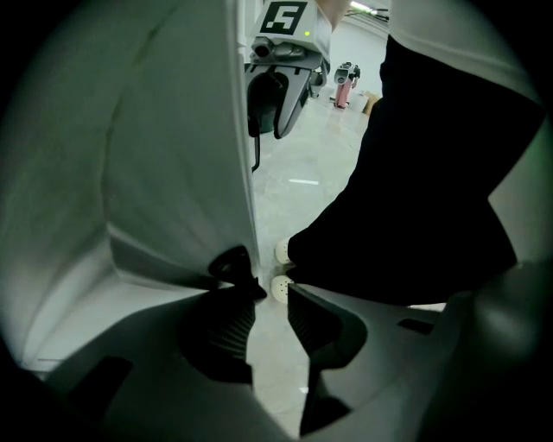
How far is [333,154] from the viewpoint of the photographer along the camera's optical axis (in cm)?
119.9

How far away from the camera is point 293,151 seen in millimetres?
1135

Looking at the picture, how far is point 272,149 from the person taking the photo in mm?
1123

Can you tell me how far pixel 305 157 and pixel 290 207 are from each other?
60.1 centimetres

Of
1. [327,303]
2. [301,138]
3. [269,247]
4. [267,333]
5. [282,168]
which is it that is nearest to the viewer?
[327,303]

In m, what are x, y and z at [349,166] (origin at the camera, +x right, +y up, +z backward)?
(0.710, 0.532, -1.133)

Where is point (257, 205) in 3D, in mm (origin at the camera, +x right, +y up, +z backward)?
(-119, 88, -792)

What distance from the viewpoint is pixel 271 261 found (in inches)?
24.74

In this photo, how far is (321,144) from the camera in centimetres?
127.0

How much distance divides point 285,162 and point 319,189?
1.212 feet

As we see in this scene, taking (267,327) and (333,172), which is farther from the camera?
(333,172)

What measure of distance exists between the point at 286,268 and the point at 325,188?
649mm

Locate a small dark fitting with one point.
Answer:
(232, 262)

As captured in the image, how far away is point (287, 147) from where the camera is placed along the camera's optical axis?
116.7 cm

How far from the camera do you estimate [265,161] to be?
102.1 centimetres

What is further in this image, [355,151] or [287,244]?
[355,151]

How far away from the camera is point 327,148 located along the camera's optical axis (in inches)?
49.16

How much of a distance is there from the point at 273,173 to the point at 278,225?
1.480 feet
